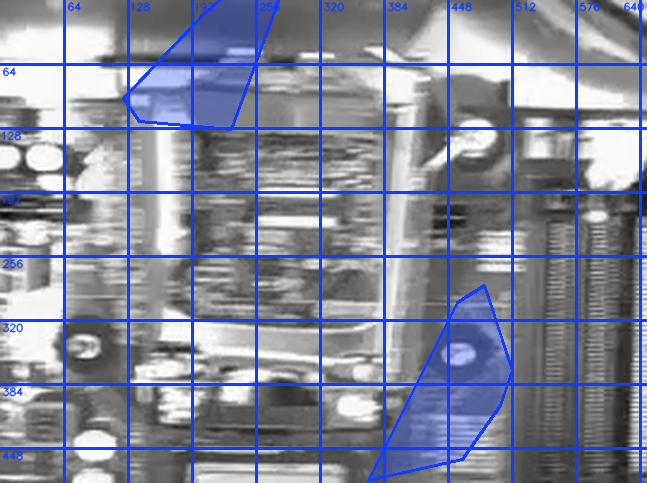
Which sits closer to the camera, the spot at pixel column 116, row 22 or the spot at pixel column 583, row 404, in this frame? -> the spot at pixel column 116, row 22
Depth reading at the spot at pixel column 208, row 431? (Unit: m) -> roughly 0.189 metres
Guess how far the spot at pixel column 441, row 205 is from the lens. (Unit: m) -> roughly 0.190 metres
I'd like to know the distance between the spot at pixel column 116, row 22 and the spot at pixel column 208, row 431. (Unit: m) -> roughly 0.081 metres
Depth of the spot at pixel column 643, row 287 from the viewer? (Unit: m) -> roughly 0.188 metres
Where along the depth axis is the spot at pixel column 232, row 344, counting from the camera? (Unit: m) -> roughly 0.189 metres
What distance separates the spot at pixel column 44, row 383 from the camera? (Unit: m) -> roughly 0.190 metres
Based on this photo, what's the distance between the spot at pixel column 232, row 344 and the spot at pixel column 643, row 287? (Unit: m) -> roughly 0.082 metres
